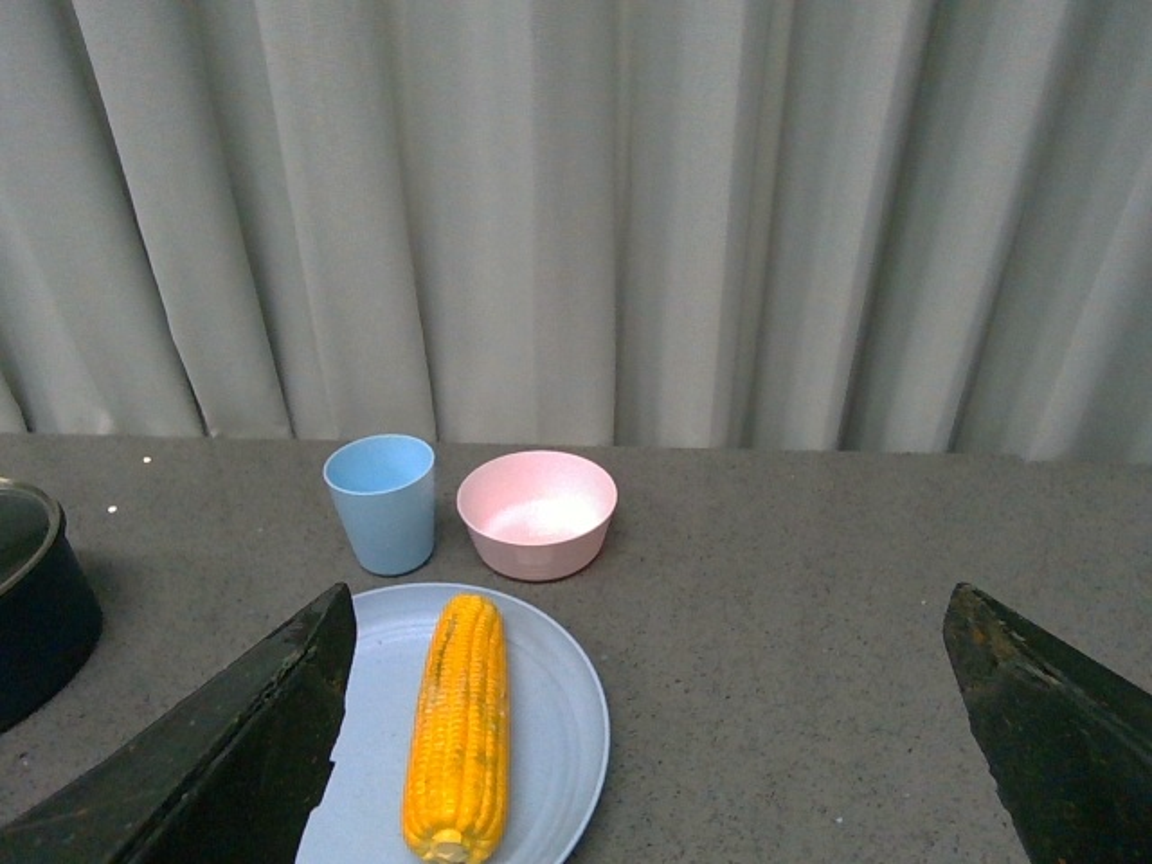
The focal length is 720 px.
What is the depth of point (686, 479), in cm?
64.4
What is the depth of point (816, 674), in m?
0.448
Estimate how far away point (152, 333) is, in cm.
65.1
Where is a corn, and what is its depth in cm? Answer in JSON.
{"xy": [454, 810], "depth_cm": 32.2}
